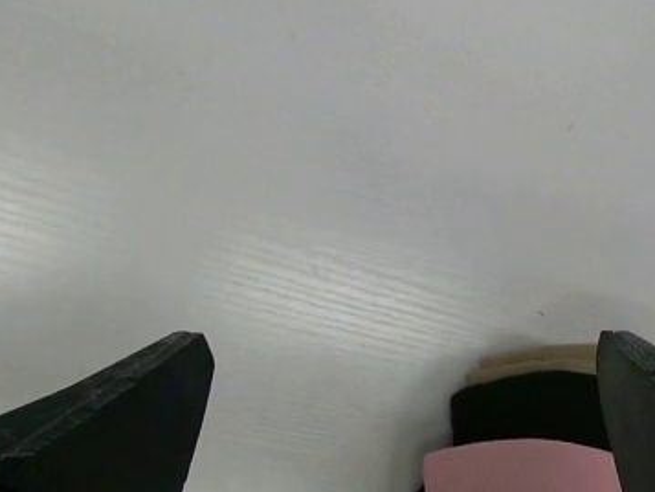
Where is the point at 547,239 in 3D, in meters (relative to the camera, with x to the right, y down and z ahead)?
(0.136, -0.004, 0.432)

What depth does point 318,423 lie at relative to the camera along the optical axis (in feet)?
1.238

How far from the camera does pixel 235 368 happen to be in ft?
1.194

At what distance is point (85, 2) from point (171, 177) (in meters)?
0.087

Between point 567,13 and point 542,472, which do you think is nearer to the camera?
point 542,472

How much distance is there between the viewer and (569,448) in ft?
1.053

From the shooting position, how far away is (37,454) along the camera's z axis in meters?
0.092

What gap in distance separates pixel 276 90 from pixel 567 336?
23.0 centimetres

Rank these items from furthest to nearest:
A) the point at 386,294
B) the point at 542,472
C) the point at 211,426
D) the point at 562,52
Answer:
the point at 562,52
the point at 386,294
the point at 211,426
the point at 542,472

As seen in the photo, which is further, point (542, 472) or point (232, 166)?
point (232, 166)

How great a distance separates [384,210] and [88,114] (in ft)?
0.502

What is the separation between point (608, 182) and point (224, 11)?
25.8cm

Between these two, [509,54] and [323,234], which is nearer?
[323,234]

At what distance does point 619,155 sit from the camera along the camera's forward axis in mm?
455

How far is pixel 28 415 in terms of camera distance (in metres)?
0.104

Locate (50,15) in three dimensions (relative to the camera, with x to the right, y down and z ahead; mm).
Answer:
(-122, -103, 343)

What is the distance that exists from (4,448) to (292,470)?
0.967ft

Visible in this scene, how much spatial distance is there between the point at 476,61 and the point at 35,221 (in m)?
0.251

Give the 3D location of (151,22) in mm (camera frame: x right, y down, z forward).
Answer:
(-82, -106, 358)

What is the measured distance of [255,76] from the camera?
37.4 cm

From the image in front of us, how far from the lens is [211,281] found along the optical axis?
362 mm

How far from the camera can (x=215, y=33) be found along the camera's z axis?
0.368m

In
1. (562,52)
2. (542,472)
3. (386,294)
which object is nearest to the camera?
(542,472)
